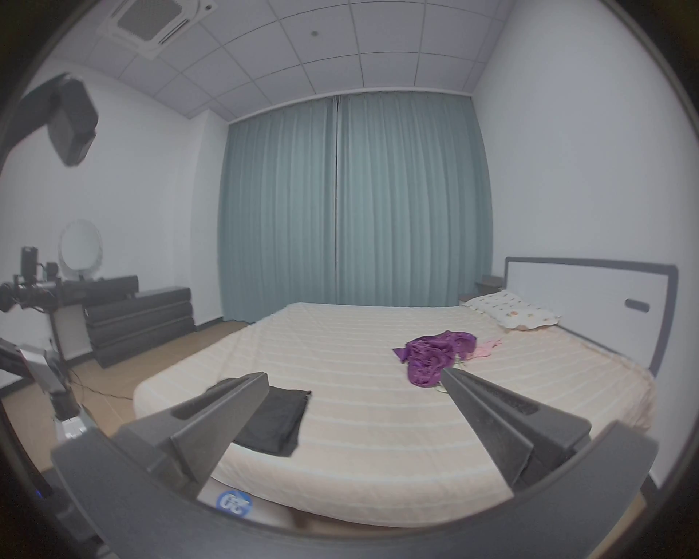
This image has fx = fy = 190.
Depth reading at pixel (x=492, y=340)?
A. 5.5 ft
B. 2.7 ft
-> B
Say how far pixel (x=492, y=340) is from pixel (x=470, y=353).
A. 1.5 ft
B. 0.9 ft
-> B
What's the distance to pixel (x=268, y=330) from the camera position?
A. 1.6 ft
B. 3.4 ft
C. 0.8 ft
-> B
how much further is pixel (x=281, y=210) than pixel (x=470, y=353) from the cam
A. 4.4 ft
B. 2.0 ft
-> A
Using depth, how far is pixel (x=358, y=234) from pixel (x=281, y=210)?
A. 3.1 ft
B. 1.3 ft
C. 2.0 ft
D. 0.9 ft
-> A
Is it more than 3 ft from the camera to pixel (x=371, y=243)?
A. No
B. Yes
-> B
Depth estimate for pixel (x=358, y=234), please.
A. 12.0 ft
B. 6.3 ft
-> B
